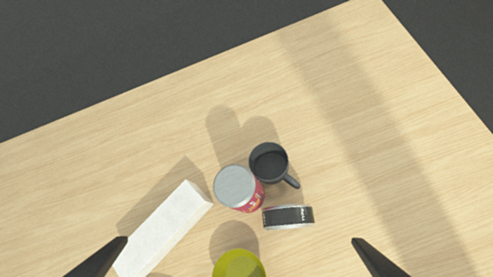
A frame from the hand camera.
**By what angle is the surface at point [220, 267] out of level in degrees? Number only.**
68

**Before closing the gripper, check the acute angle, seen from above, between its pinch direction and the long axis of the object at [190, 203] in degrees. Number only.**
46

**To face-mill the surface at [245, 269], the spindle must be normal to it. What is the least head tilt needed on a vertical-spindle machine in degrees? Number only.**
0

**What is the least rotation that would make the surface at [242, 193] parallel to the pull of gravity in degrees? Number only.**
90

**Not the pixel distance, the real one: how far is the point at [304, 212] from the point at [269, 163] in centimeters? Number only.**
14

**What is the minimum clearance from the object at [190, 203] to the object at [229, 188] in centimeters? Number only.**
4

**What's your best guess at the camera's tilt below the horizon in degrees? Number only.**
66

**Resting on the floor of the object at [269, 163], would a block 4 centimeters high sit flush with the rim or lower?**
yes

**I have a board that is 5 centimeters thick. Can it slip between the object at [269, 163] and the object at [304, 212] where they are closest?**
no

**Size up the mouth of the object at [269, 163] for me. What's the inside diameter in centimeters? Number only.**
7

